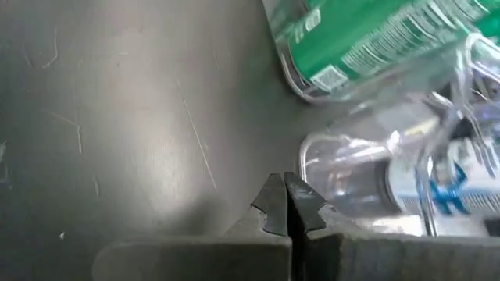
The approach-axis offset between the TCP and the green soda can at (351, 38) is 0.071 meters.
Laterally, the green soda can at (351, 38) lies away from the gripper tips by 0.051 meters right.
